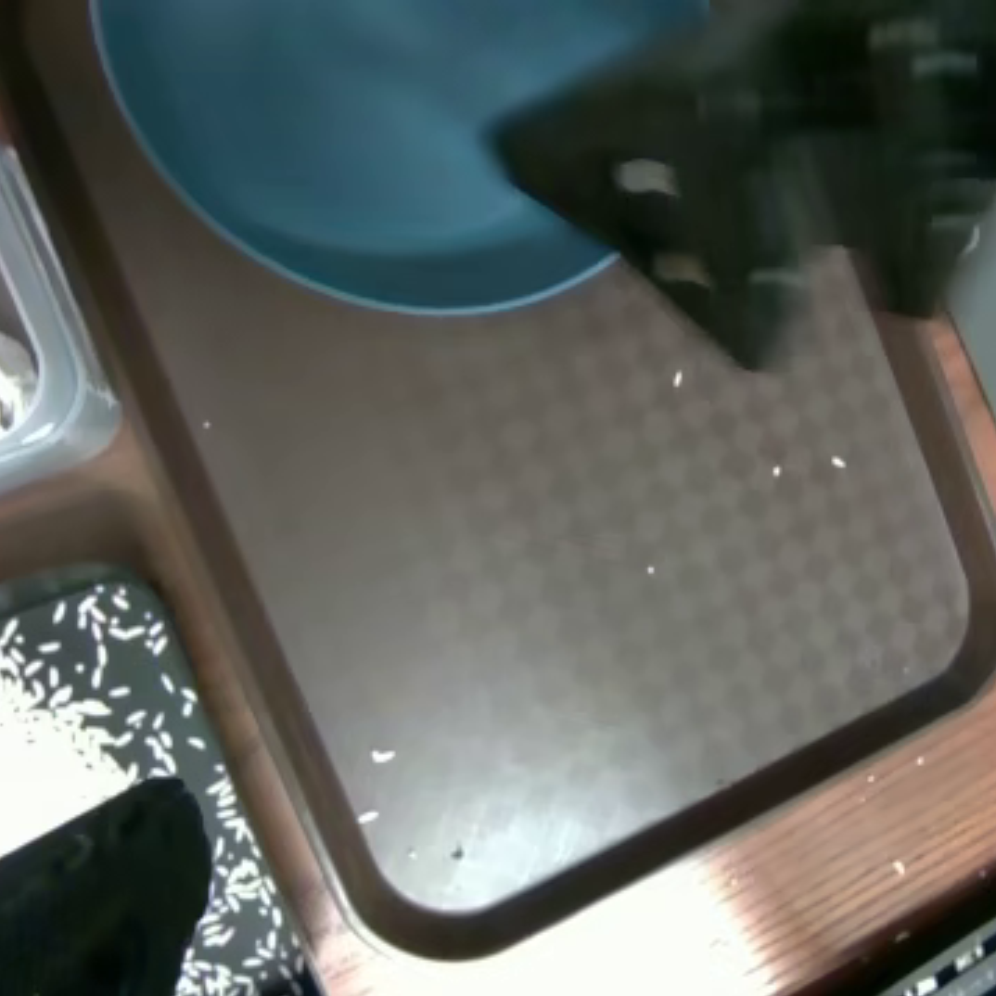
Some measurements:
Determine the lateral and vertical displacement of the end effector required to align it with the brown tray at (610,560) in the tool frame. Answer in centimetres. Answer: 0.6cm left, then 10.5cm down
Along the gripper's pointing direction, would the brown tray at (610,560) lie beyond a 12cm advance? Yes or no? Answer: yes
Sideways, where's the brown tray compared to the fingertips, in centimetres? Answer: 0.6cm left
